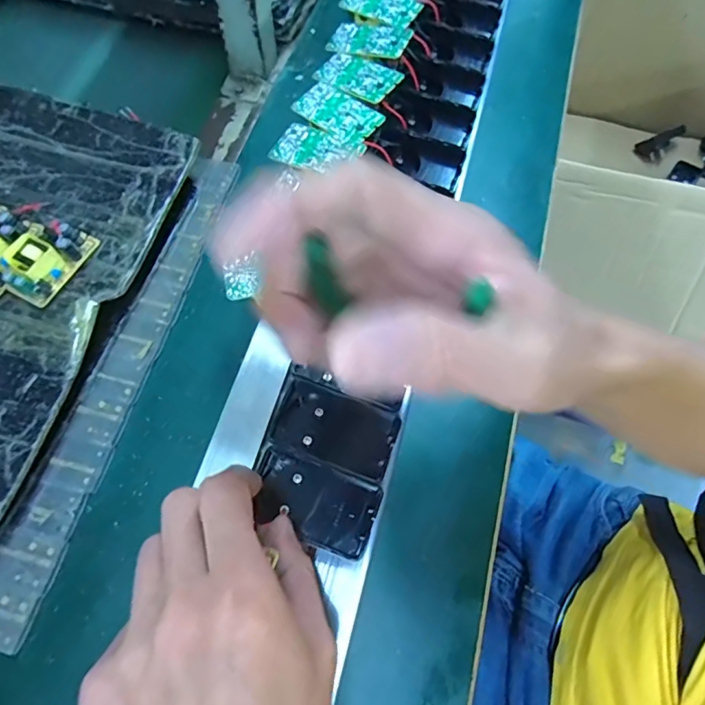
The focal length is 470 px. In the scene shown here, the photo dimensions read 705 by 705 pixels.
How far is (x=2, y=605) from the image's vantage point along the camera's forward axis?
300 millimetres

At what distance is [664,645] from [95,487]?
0.418 metres

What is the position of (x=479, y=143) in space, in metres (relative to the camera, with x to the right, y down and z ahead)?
(0.123, -0.202, 0.457)

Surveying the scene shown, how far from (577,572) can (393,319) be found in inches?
15.39

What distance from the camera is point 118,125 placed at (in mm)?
405

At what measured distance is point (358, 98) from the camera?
13.97 inches

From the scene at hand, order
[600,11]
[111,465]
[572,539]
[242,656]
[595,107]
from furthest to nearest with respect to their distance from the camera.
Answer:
1. [595,107]
2. [600,11]
3. [572,539]
4. [111,465]
5. [242,656]

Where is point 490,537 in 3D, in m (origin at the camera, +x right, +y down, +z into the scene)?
(0.098, 0.130, 0.333)

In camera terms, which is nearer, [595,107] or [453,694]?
[453,694]

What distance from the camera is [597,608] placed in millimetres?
374

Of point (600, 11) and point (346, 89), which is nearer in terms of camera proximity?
point (346, 89)

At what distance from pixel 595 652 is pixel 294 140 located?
0.445 m

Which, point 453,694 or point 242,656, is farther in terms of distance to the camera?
point 453,694

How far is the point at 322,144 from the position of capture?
33.9 centimetres

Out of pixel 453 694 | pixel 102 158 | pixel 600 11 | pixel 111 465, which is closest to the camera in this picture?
pixel 453 694

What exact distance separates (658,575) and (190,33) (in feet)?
2.189

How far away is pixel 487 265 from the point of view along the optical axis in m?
0.154

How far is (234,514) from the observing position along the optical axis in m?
0.194

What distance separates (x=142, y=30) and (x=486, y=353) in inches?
22.57

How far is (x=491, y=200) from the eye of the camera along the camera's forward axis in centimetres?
44.5

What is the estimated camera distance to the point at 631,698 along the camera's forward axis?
0.338 m

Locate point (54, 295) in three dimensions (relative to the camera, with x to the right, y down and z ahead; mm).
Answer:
(-216, -41, 341)

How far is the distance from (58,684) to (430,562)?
24.7cm
